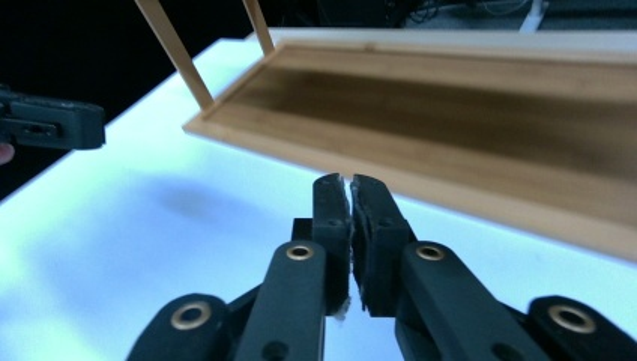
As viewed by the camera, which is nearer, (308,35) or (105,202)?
(105,202)

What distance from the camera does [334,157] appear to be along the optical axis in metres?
0.31

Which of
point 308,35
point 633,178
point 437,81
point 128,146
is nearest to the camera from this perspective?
point 633,178

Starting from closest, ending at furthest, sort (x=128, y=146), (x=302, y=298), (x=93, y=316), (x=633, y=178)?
(x=302, y=298) → (x=633, y=178) → (x=93, y=316) → (x=128, y=146)

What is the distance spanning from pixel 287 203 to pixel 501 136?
195 millimetres

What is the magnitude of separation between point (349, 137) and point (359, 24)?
1.56 m

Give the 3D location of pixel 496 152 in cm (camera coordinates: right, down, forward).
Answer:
(14.8, -2.3, 27.0)

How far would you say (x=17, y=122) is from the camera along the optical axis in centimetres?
17.4

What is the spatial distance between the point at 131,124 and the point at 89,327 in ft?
0.99

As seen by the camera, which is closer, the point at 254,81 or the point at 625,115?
the point at 625,115

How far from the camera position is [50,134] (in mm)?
181

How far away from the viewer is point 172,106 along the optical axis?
476 millimetres

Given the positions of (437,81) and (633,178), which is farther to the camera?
(437,81)

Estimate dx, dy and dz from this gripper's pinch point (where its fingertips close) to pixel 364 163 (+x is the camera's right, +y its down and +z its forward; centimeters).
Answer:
(3.3, -2.2, 18.1)

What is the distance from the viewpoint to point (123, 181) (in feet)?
1.24

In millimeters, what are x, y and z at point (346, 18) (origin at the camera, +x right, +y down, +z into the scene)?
(143, -813, 1642)

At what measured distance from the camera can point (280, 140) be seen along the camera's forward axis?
0.35 metres

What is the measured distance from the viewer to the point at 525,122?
284 millimetres

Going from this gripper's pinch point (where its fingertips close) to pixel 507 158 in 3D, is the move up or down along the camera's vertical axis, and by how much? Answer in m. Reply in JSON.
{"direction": "up", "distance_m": 0.024}

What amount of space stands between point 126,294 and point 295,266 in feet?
0.88

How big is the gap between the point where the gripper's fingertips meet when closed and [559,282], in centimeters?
17.1

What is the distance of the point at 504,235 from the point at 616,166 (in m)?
0.10

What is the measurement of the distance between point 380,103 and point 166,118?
0.978 ft

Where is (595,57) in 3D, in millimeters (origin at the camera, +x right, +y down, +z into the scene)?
(269, -118, 314)

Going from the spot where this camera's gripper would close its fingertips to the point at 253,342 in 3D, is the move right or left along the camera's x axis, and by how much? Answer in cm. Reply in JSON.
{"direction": "left", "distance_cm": 1.8}

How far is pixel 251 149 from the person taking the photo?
35.1cm

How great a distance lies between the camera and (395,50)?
16.28 inches
